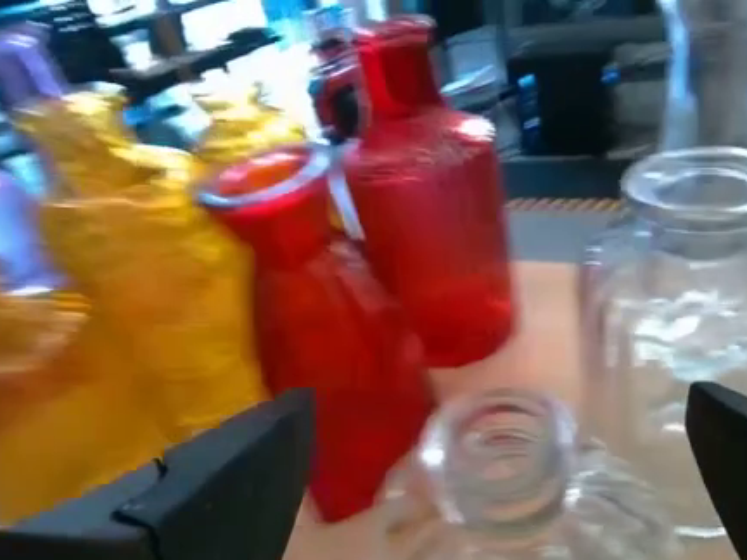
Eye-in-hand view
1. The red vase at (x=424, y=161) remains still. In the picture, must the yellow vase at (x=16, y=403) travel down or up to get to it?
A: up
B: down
A
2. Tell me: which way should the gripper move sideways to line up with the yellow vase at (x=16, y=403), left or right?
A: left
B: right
A
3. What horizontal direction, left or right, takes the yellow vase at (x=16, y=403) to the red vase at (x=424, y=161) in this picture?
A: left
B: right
B
